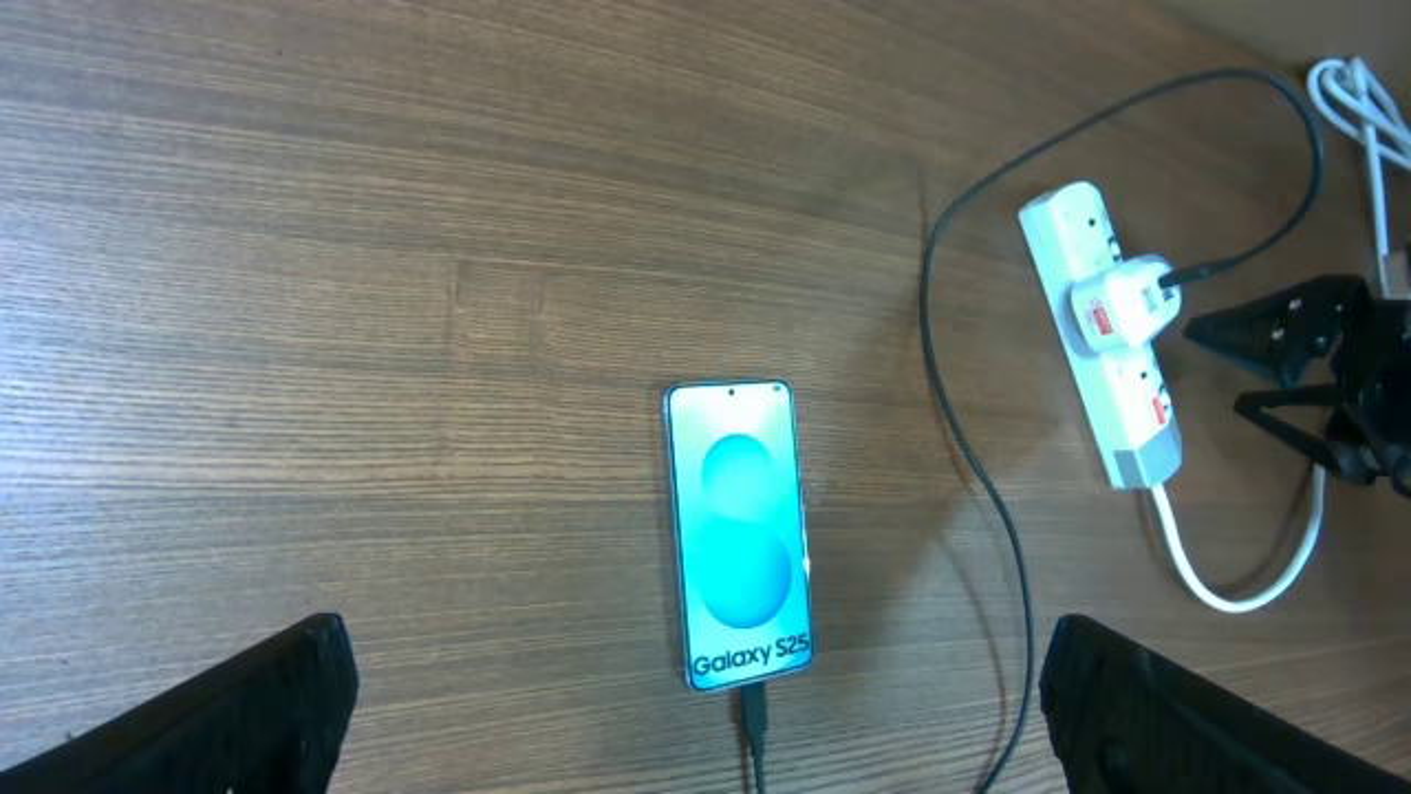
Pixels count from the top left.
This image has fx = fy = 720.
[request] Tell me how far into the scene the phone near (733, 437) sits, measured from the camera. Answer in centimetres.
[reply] 35.4 cm
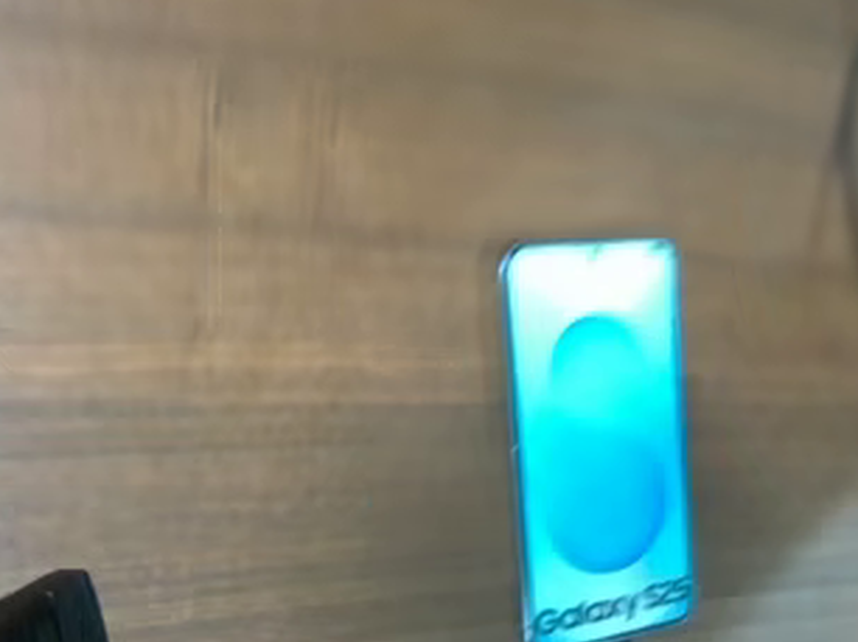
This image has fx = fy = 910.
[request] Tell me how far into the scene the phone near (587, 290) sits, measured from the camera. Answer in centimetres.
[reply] 33.3 cm
